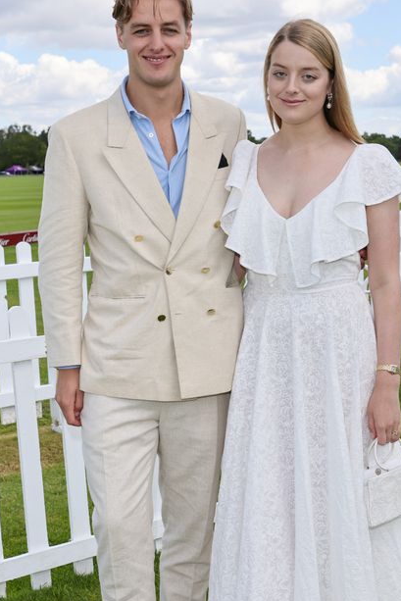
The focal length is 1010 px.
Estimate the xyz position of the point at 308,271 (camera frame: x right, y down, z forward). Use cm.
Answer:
(33, -9, 308)

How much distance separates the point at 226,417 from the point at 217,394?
0.37 ft

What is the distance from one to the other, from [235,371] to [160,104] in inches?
35.1

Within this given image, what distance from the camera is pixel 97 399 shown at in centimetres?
326

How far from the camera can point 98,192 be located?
10.4ft

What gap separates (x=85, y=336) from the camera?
3.30m

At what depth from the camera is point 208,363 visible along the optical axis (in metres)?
3.20

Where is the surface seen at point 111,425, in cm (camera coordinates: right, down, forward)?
(-29, 40, 325)

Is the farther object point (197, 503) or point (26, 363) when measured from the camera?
point (26, 363)

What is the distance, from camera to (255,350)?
317 cm

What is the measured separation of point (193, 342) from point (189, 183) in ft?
1.65

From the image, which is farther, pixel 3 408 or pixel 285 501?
pixel 3 408

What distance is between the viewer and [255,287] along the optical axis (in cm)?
321

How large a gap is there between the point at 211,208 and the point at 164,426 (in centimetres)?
74

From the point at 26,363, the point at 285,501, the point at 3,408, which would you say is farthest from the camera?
the point at 3,408

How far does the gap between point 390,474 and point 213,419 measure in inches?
23.8

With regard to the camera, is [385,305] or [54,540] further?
[54,540]

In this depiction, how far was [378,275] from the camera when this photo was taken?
3165 millimetres

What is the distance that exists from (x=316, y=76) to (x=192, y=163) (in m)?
0.47

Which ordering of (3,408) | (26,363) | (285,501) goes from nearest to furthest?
(285,501)
(26,363)
(3,408)

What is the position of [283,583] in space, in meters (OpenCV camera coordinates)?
(0.26, 0.89, 3.13)

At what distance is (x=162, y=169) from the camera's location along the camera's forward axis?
3275 millimetres

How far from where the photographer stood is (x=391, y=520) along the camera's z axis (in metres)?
3.20
